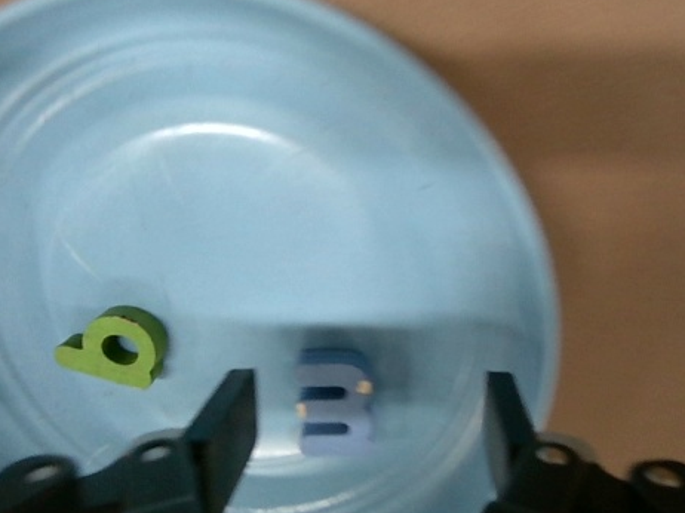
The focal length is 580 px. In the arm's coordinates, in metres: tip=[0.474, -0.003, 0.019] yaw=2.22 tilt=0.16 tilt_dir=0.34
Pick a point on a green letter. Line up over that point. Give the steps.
Green letter: pixel (113, 346)
Going straight down, the gripper lands at: (373, 390)
Offset right in the picture ≈ -0.083 m
Offset up in the picture ≈ 0.014 m
Picture right, in the arm's axes = (cos(yaw), sin(yaw)) = (cos(2.22), sin(2.22)) = (-0.605, 0.797)
Picture up, in the arm's axes = (-sin(yaw), cos(yaw)) = (-0.797, -0.605)
Move = offset right * picture right + offset up * picture up = -0.083 * (-0.605, 0.797) + 0.014 * (-0.797, -0.605) = (0.039, -0.075) m
Goal = tip + move = (0.474, -0.003) + (0.039, -0.075) = (0.513, -0.078) m
Length of the move = sqrt(0.039^2 + (-0.075)^2) = 0.085 m
Already lined up (within 0.02 m)? 0.085 >= 0.02, so no
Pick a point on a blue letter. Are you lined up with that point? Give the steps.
Blue letter: pixel (334, 399)
Going straight down, the gripper lands at: (373, 390)
Offset right in the picture ≈ -0.012 m
Offset up in the picture ≈ -0.002 m
Picture right, in the arm's axes = (cos(yaw), sin(yaw)) = (cos(2.22), sin(2.22)) = (-0.605, 0.797)
Picture up, in the arm's axes = (-sin(yaw), cos(yaw)) = (-0.797, -0.605)
Move = offset right * picture right + offset up * picture up = -0.012 * (-0.605, 0.797) + (-0.002) * (-0.797, -0.605) = (0.009, -0.008) m
Goal = tip + move = (0.474, -0.003) + (0.009, -0.008) = (0.483, -0.011) m
Length of the move = sqrt(0.009^2 + (-0.008)^2) = 0.012 m
Lined up (within 0.02 m)? 0.012 < 0.02, so yes
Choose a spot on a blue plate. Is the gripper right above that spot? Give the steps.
Blue plate: pixel (415, 135)
Going straight down, the gripper lands at: (373, 390)
Offset right in the picture ≈ 0.015 m
Offset up in the picture ≈ 0.079 m
Picture right, in the arm's axes = (cos(yaw), sin(yaw)) = (cos(2.22), sin(2.22)) = (-0.605, 0.797)
Picture up, in the arm's axes = (-sin(yaw), cos(yaw)) = (-0.797, -0.605)
Move = offset right * picture right + offset up * picture up = 0.015 * (-0.605, 0.797) + 0.079 * (-0.797, -0.605) = (-0.072, -0.036) m
Goal = tip + move = (0.474, -0.003) + (-0.072, -0.036) = (0.402, -0.039) m
Length of the move = sqrt((-0.072)^2 + (-0.036)^2) = 0.080 m
Lined up (within 0.02 m)? 0.080 >= 0.02, so no
